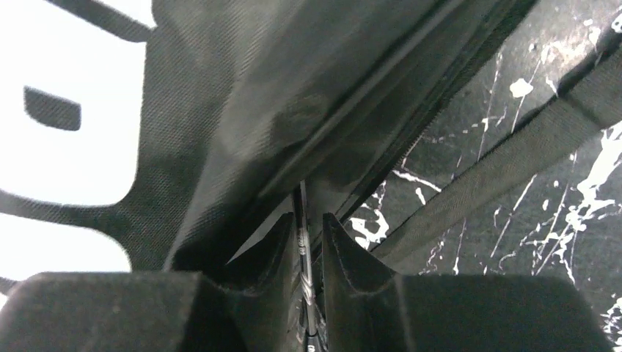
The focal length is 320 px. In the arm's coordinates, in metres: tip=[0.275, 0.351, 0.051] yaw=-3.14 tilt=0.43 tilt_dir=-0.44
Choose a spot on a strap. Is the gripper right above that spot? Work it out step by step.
Strap: at (579, 113)
Going straight down, the gripper lands at: (330, 183)
Gap right in the picture ≈ 0.089 m
Gap up in the picture ≈ 0.059 m
Picture right, in the arm's axes = (cos(yaw), sin(yaw)) = (cos(-3.14), sin(-3.14)) = (-1.000, -0.002)
Picture up, in the arm's axes = (-sin(yaw), cos(yaw)) = (0.002, -1.000)
Move = gap right · picture right + gap up · picture up = 0.089 · (-1.000, -0.002) + 0.059 · (0.002, -1.000) = (-0.089, -0.059) m
Target = tip + move = (0.275, 0.351) + (-0.089, -0.059) = (0.186, 0.292) m
Distance to move = √((-0.089)² + (-0.059)²) = 0.107 m
Lined up (within 0.02 m)? 0.107 ≥ 0.02, so no
